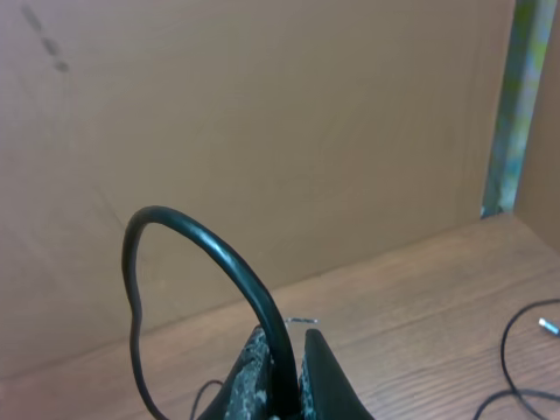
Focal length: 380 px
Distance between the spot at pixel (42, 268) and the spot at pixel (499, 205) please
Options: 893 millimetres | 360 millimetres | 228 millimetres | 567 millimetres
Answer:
893 millimetres
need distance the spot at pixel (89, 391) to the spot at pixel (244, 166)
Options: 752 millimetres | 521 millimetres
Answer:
521 millimetres
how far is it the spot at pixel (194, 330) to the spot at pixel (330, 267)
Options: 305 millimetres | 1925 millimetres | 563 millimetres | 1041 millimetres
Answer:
305 millimetres
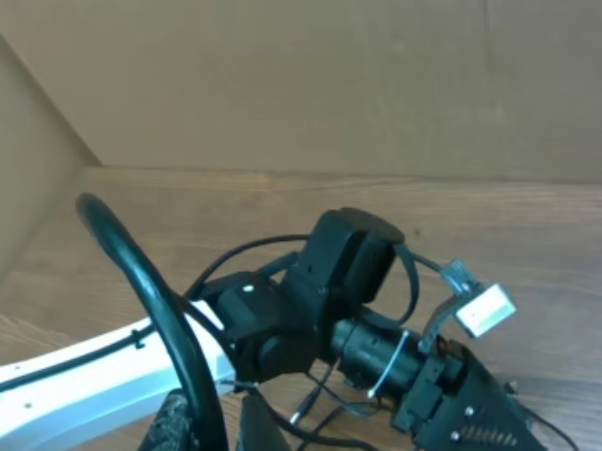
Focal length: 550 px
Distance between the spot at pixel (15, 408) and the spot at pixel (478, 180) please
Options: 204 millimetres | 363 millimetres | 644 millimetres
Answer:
644 millimetres
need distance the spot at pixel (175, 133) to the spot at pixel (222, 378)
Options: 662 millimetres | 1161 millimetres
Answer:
662 millimetres
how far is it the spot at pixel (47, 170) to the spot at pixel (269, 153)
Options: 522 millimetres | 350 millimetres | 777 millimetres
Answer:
522 millimetres
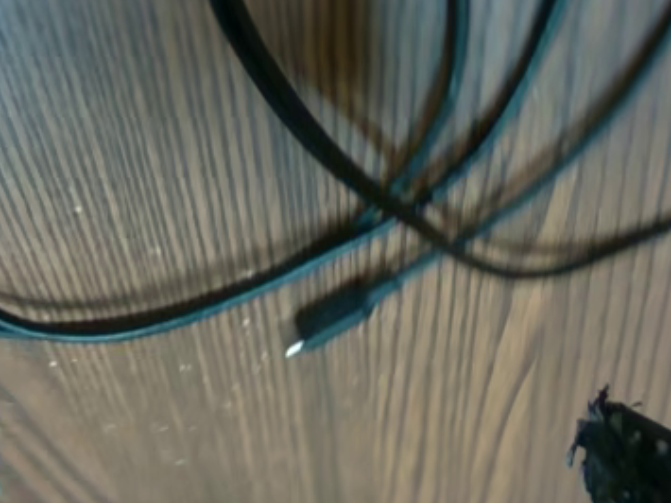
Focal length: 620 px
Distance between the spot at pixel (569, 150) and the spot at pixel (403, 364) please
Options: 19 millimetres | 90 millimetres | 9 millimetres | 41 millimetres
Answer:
90 millimetres
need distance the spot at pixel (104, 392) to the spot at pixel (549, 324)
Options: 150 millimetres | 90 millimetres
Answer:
150 millimetres
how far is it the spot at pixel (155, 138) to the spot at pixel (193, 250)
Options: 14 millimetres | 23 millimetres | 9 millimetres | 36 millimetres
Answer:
36 millimetres
